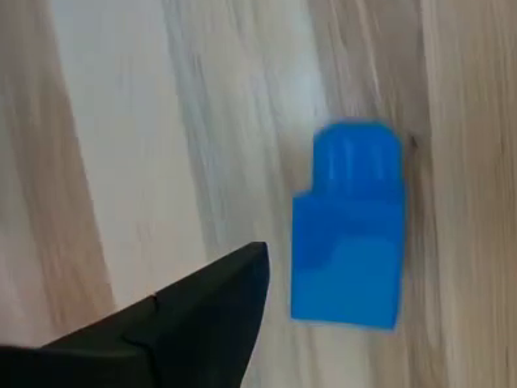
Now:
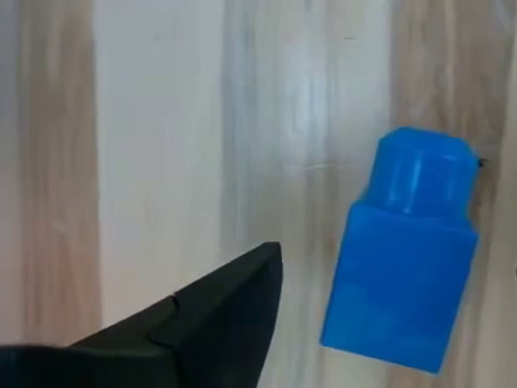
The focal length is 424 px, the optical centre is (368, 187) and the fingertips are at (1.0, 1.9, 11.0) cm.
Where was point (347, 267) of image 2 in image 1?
[300, 248]
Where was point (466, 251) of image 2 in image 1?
[398, 221]
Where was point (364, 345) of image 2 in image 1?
[327, 312]
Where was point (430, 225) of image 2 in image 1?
[365, 203]
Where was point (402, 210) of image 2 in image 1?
[341, 195]
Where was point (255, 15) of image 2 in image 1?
[196, 46]
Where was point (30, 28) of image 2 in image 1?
[12, 90]
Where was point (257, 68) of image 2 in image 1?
[208, 92]
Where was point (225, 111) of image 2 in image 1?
[188, 136]
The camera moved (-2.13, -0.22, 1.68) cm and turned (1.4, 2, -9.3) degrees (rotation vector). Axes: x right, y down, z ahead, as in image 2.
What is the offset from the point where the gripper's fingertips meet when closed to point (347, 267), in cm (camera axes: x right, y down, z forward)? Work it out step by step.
Match in image 1: (300, 248)
Lens distortion: small
With the camera's turn undone = (300, 248) rotated by (-1.4, -2, 9.3) degrees = (275, 246)
Parallax in x = 275 − 347 = -72 px
Pixels from centre = 275 − 368 = -93 px
Depth = (focal length × move right − pixels from centre × move ahead) ÷ parallax = (424 × (-2.13) − (-93) × 1.68) ÷ (-72) = (-903.12 − (-156.24)) ÷ (-72) = -746.88 ÷ (-72) = 10.4 cm
Right of the camera = (x − centre x) × depth ÷ focal length = (347 − 368) × 10.4 ÷ 424 = -0.5 cm
Down from the camera = (y − centre y) × depth ÷ focal length = (267 − 187) × 10.4 ÷ 424 = 2.0 cm
Offset = (right, down, depth) − fingertips = (-0.5, 2.0, 10.4) − (1.0, 1.9, 11.0) = (-1.5, 0.1, -0.6) cm
Between the fingers? yes
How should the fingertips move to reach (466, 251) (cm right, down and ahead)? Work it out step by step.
Match in image 1: (398, 221)
Lens distortion: small
With the camera's turn undone = (398, 221) rotated by (-1.4, -2, 9.3) degrees = (377, 235)
Parallax in x = 377 − 466 = -89 px
Pixels from centre = 377 − 368 = 9 px
Depth = (focal length × move right − pixels from centre × move ahead) ÷ parallax = (424 × (-2.13) − 9 × 1.68) ÷ (-89) = (-903.12 − 15.12) ÷ (-89) = -918.24 ÷ (-89) = 10.3 cm
Right of the camera = (x − centre x) × depth ÷ focal length = (466 − 368) × 10.3 ÷ 424 = 2.4 cm
Down from the camera = (y − centre y) × depth ÷ focal length = (251 − 187) × 10.3 ÷ 424 = 1.6 cm
Offset = (right, down, depth) − fingertips = (2.4, 1.6, 10.3) − (1.0, 1.9, 11.0) = (1.4, -0.3, -0.7) cm
Between the fingers? yes
